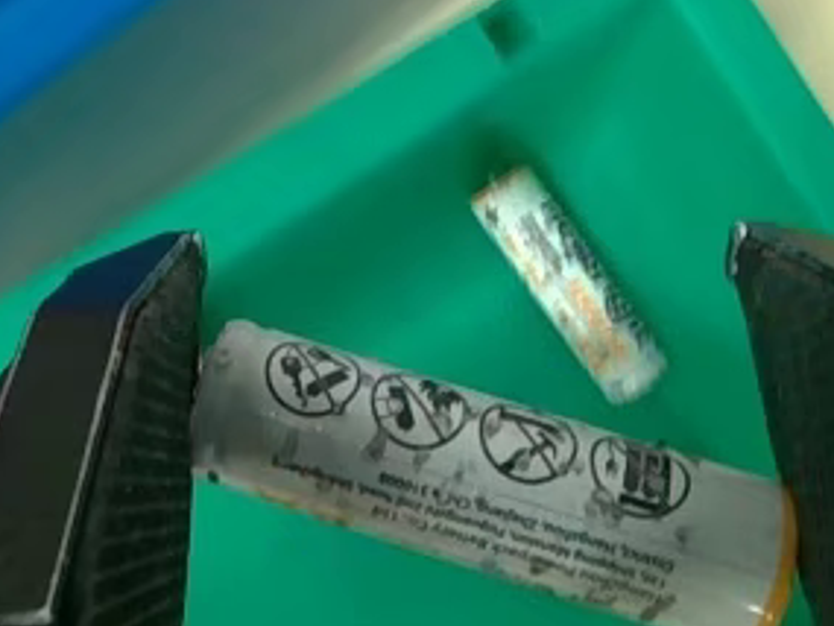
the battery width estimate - 14 mm.
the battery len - 51 mm.
